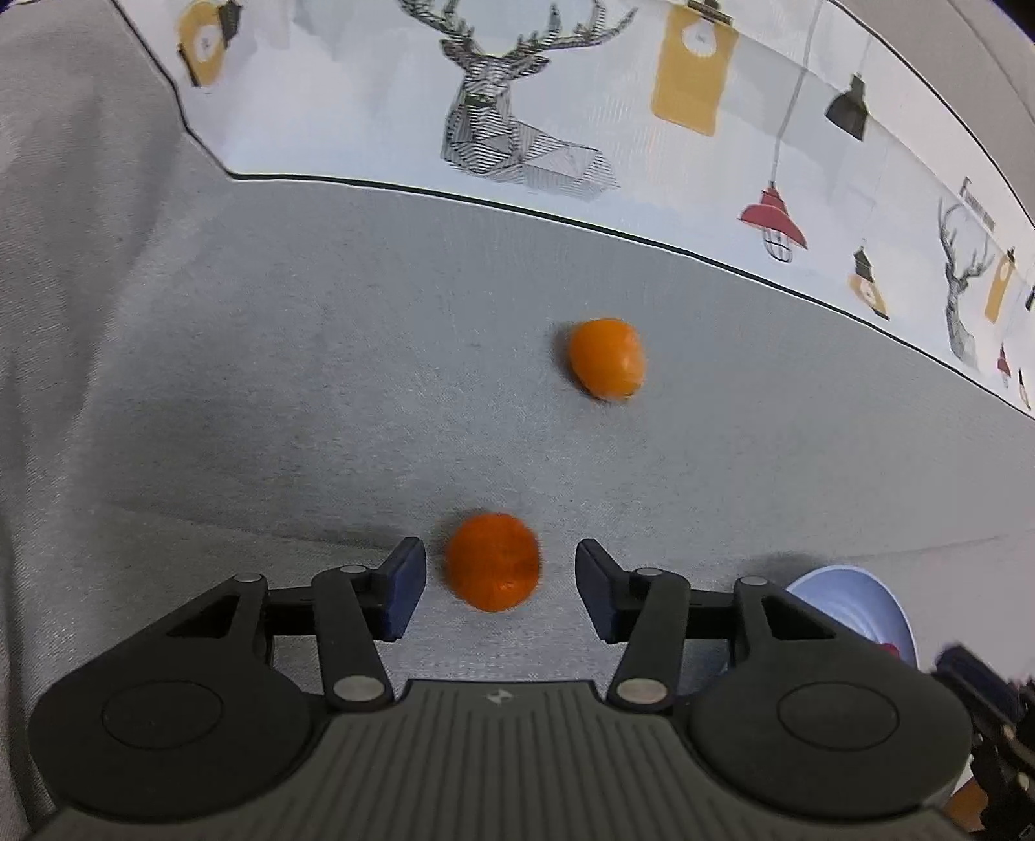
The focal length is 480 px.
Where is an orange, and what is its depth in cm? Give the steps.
Location: (493, 553)
Opposite edges: (493, 513), (493, 611)
Span in the image = 611 − 513 = 98 px
True span ≈ 3.7 cm
Distance = focal length × true span / span in the image = 480 × 3.7 / 98 = 18.1 cm
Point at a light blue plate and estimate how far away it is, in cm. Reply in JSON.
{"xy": [853, 597], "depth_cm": 21.4}
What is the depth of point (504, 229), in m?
0.265
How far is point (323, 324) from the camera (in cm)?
21.3
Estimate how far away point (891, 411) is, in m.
0.310
